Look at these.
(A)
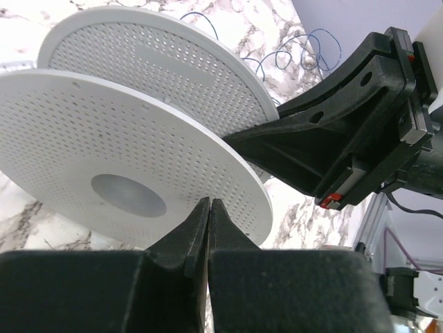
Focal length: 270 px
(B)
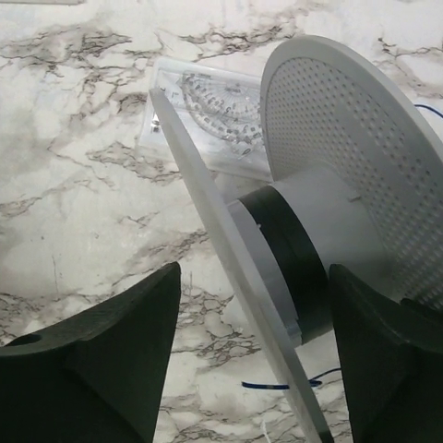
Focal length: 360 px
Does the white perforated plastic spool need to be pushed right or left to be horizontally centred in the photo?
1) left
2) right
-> 1
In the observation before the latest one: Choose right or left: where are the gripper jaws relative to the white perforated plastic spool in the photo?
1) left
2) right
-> 2
